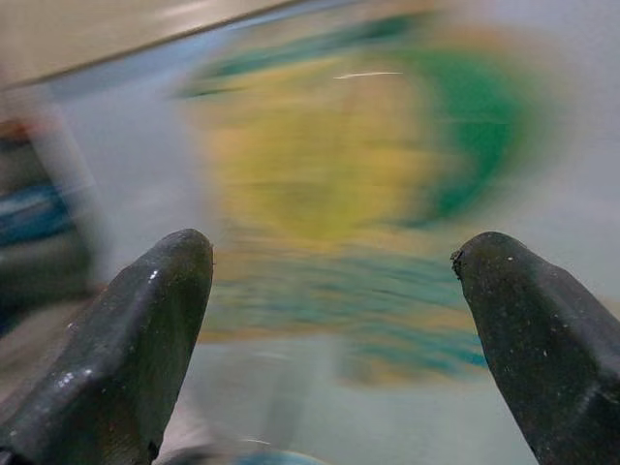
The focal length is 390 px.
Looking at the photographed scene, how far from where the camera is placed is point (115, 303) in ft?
0.215

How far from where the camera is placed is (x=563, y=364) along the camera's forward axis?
0.213 feet

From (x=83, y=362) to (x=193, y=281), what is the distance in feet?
0.106

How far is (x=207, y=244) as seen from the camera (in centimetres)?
10.6

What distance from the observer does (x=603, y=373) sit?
60mm

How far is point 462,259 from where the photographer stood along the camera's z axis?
9.6cm

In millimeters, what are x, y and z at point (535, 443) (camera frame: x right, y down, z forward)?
(40, 38, 70)

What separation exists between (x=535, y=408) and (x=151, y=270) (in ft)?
0.247

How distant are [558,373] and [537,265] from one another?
19mm

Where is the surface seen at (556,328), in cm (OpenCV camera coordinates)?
(4.1, 1.7, 6.5)

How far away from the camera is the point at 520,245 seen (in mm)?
87

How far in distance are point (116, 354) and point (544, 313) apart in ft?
0.231

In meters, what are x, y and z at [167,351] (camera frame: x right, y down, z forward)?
(-0.027, 0.023, 0.073)

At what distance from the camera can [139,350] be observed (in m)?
0.063

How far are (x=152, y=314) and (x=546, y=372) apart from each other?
69 millimetres

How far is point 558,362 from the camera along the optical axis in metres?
0.066

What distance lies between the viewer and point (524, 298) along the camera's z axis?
0.078 meters
